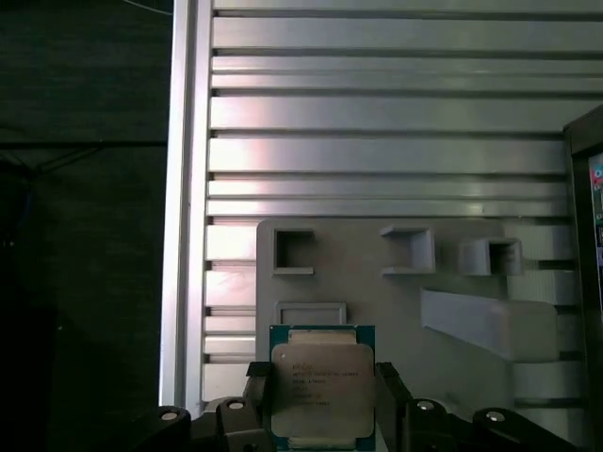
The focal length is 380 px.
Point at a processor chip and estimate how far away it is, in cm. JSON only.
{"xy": [323, 400], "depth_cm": 15.0}
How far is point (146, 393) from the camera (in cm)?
111.3
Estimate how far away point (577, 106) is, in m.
0.347
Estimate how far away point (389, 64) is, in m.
0.350
